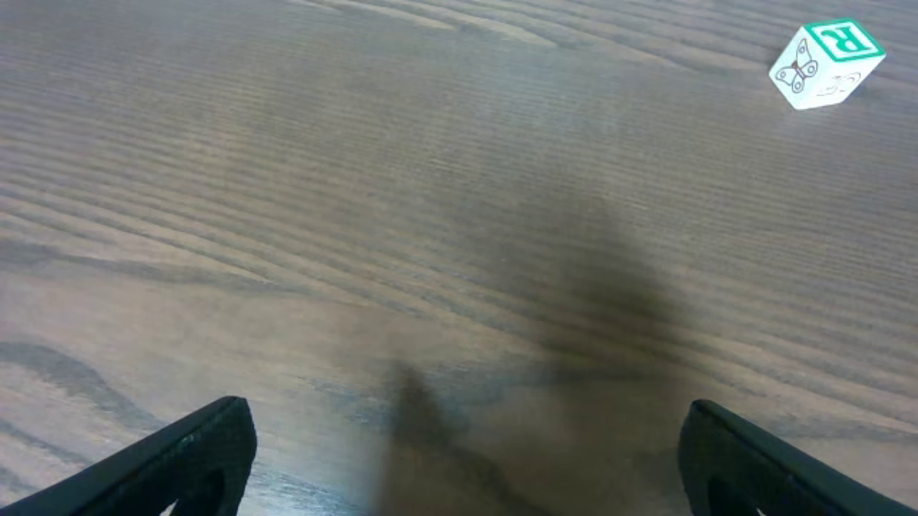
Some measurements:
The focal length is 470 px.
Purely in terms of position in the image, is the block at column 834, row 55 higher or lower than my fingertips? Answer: Higher.
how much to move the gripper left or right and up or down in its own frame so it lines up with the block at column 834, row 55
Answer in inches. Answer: 7.0 in to the right / 2.5 in up.
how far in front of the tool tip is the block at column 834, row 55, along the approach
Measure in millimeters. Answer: About 172 mm.
